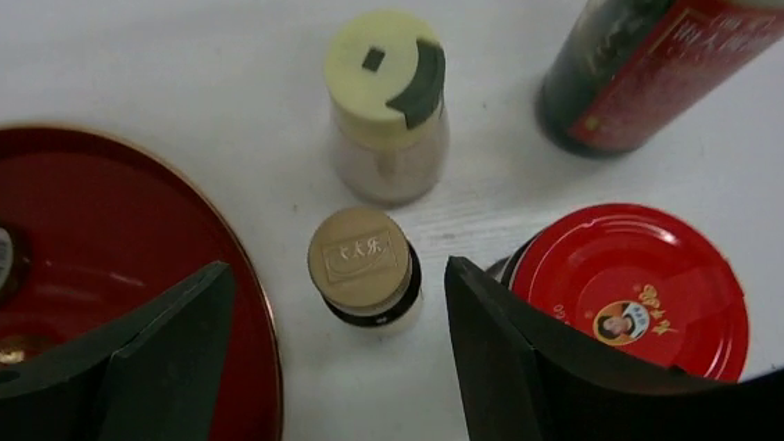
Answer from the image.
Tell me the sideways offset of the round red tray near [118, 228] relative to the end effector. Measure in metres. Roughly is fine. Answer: Left 0.13 metres.
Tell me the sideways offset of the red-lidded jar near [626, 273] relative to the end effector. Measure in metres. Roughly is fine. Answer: Right 0.08 metres.
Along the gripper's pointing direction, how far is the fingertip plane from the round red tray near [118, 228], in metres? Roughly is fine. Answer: 0.11 metres.
